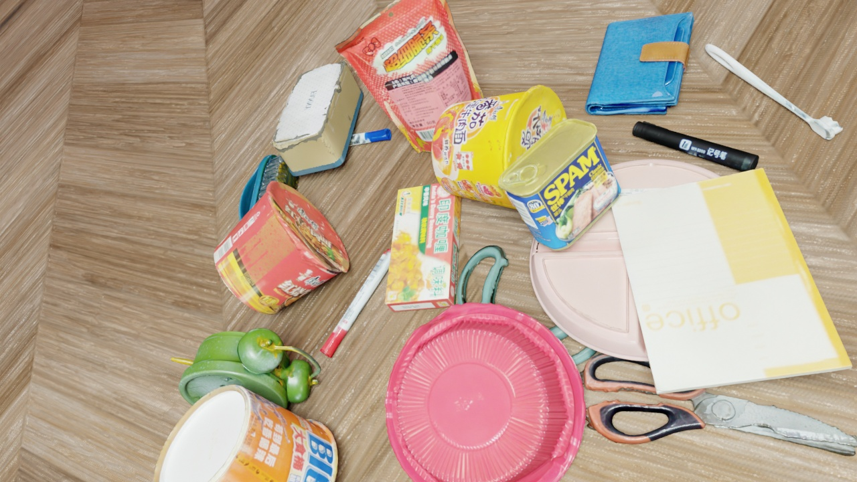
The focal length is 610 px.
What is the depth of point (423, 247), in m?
0.706
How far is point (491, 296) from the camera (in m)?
0.628
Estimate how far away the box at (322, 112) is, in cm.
85.4
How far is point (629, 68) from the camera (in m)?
0.700
